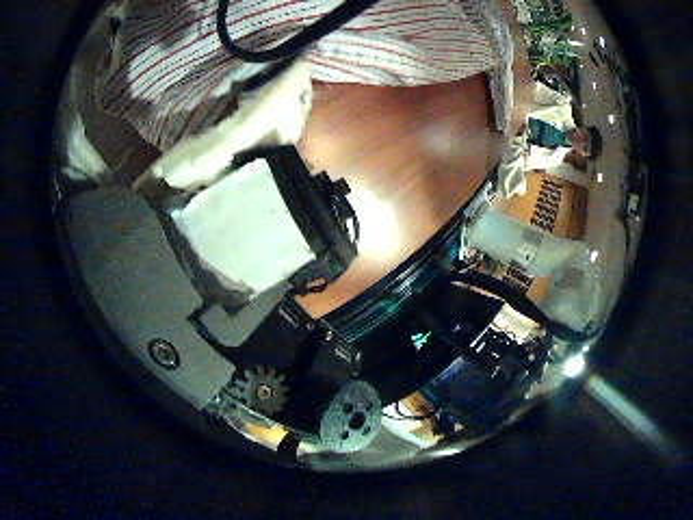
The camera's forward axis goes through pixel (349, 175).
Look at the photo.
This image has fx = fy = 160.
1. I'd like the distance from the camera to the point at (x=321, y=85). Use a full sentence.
The point at (x=321, y=85) is at a depth of 62mm.
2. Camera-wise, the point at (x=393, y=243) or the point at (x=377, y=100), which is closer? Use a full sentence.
Between the point at (x=393, y=243) and the point at (x=377, y=100), the one closer to the camera is the point at (x=377, y=100).
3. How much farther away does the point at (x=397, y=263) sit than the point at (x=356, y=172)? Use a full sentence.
The point at (x=397, y=263) sits deeper in the scene than the point at (x=356, y=172), by 39mm.
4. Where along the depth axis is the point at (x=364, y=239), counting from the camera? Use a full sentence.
The point at (x=364, y=239) has a depth from the camera of 94mm.
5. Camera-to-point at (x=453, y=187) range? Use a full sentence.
The point at (x=453, y=187) is at a depth of 128mm.
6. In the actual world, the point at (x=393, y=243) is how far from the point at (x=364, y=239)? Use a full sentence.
The direct distance between the point at (x=393, y=243) and the point at (x=364, y=239) works out to 28mm.
